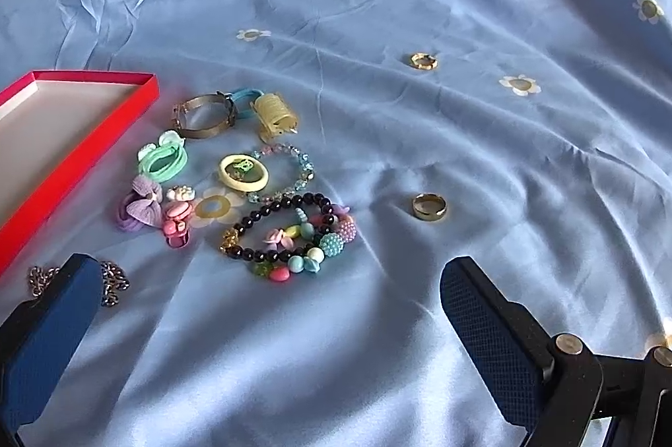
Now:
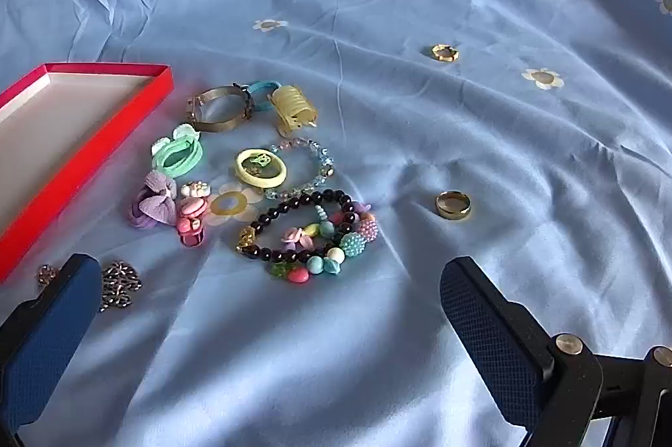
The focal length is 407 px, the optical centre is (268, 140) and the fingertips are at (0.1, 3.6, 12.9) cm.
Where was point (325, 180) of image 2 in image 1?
[305, 184]
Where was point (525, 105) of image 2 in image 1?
[500, 110]
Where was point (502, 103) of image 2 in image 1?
[478, 108]
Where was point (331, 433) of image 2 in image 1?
[312, 422]
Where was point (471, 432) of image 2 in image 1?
[449, 422]
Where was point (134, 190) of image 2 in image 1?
[121, 194]
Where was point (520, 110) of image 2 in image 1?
[496, 115]
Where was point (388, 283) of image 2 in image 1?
[366, 281]
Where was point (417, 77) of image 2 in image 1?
[395, 84]
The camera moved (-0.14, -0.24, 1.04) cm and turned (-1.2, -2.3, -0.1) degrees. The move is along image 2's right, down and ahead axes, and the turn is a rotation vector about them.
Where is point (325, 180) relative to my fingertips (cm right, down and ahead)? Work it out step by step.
Same point in image 1: (305, 184)
Lens distortion: small
With the camera's turn undone = (305, 184) rotated by (1.2, 2.3, 0.1) degrees = (321, 176)
Disparity in x = 321 − 325 = -4 px, too small to triangulate
Depth by eye ≈ 27.4 cm
Right of the camera = (x − centre x) × depth / focal length = (325 − 268) × 27.4 / 407 = 3.8 cm
Down from the camera = (y − centre y) × depth / focal length = (180 − 140) × 27.4 / 407 = 2.7 cm
Offset = (right, down, depth) − fingertips = (3.8, 2.7, 27.4) − (0.1, 3.6, 12.9) = (3.7, -0.9, 14.5) cm
Between the fingers? no
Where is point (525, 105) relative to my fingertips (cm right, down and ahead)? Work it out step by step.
Same point in image 1: (500, 110)
Lens distortion: too large to triangulate
Depth by eye ≈ 28.2 cm
Right of the camera ≈ 20.9 cm
Down from the camera ≈ -2.9 cm
Offset = (right, down, depth) − fingertips = (20.9, -2.9, 28.2) − (0.1, 3.6, 12.9) = (20.8, -6.5, 15.3) cm
Between the fingers? no
